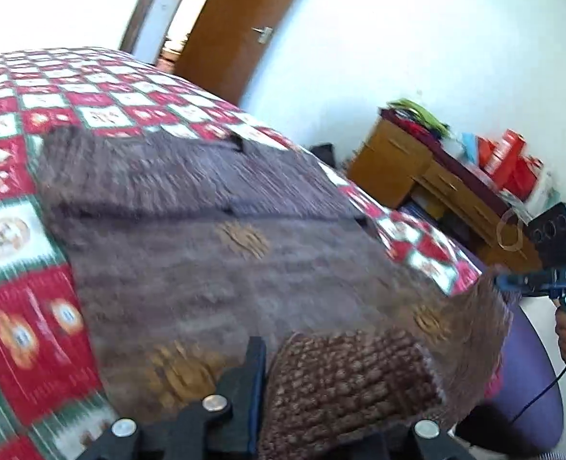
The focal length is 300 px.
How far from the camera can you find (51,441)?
0.084 m

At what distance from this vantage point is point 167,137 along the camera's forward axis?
1.292 feet

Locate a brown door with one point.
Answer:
[246, 16]

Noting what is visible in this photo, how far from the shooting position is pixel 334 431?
0.192 feet

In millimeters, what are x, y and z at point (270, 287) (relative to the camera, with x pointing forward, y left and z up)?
(260, 12, -51)

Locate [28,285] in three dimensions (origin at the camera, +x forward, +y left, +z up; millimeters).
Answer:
(143, 174, -30)

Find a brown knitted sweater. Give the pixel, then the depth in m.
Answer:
[207, 233], 0.275 m

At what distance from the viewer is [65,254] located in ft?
0.582

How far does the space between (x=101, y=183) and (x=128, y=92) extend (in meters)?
0.401

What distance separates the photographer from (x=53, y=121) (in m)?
0.315

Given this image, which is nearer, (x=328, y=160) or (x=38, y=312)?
(x=38, y=312)

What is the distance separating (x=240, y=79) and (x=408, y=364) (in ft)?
8.481

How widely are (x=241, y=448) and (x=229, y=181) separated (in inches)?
13.53

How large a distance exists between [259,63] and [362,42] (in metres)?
0.849

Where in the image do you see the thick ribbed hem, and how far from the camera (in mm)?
(347, 387), 67 mm

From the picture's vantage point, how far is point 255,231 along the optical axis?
12.40 inches

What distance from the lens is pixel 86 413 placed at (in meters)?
0.108

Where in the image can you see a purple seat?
(530, 377)

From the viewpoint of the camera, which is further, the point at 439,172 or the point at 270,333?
the point at 439,172

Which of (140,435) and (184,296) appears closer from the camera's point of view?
(140,435)

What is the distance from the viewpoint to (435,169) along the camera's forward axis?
129.6cm

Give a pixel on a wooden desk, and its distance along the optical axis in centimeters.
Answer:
(438, 175), 129.2 centimeters
